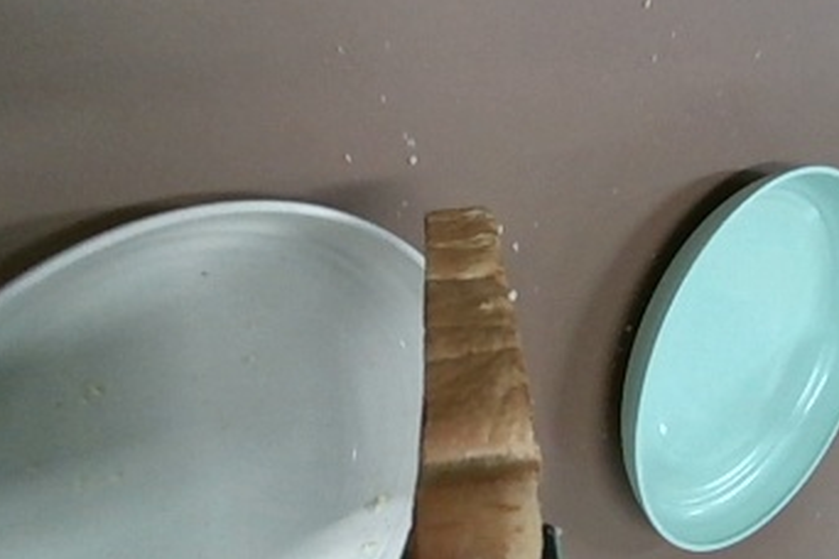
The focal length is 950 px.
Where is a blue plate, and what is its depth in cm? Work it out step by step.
Pixel: (761, 319)
Edges: (666, 537), (833, 169)
Span in the image = √((833 − 666)² + (537 − 169)²) = 404 px
True span ≈ 19.4 cm
Depth = focal length × true span / span in the image = 950 × 19.4 / 404 = 45.6 cm
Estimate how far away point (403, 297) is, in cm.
31.0
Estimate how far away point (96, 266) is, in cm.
23.8
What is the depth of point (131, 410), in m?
0.26
